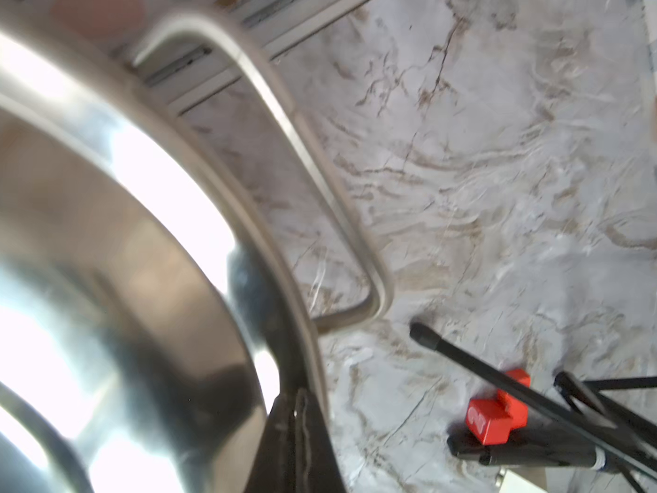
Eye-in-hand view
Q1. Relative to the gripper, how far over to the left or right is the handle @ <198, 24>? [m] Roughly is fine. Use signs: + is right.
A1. -0.02

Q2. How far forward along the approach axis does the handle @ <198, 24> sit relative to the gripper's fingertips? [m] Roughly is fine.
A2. 0.02

